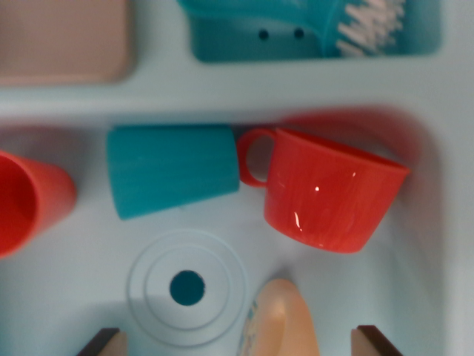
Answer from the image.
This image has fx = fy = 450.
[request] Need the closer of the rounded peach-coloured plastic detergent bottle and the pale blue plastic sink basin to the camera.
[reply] the rounded peach-coloured plastic detergent bottle
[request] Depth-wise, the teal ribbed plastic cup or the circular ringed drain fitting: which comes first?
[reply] the teal ribbed plastic cup
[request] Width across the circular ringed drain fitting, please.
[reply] approximately 5.8 centimeters
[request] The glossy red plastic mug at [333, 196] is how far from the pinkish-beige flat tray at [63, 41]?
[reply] approximately 11.0 centimeters
